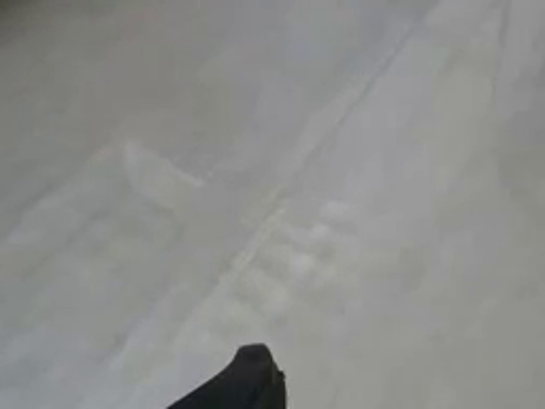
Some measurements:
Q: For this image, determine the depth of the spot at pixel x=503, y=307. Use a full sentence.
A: The camera is separated from the spot at pixel x=503, y=307 by 25.7 centimeters.
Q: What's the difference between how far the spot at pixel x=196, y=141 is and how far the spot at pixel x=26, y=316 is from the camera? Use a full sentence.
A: The front-to-back separation from the spot at pixel x=26, y=316 back to the spot at pixel x=196, y=141 is 4.5 centimeters.
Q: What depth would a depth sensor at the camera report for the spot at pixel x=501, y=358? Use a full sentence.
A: The spot at pixel x=501, y=358 is at a depth of 24.5 centimeters.
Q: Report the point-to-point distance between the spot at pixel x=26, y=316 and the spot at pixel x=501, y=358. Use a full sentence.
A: Taking depth into account, the spot at pixel x=26, y=316 and the spot at pixel x=501, y=358 are 16.9 centimeters apart.
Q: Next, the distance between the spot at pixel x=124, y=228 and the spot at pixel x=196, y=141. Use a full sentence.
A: The spot at pixel x=124, y=228 and the spot at pixel x=196, y=141 sit about 4.9 centimeters from each other.
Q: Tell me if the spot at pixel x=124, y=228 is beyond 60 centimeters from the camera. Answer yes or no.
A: No.
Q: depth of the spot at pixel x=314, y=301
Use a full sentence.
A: From where the picture was taken, the spot at pixel x=314, y=301 is about 25.4 centimeters away.
